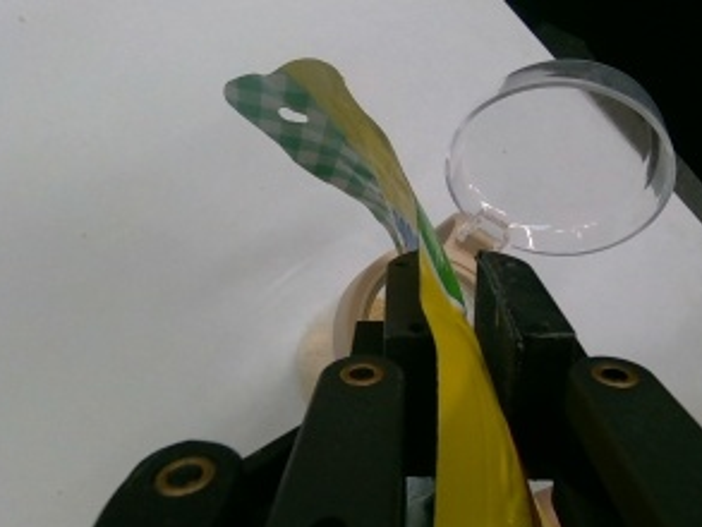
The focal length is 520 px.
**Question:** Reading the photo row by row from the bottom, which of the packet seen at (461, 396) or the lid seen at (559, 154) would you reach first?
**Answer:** The packet.

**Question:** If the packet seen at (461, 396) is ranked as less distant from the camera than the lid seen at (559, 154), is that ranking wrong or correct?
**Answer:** Correct.

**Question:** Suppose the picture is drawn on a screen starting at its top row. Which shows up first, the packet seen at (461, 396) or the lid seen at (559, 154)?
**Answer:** The lid.

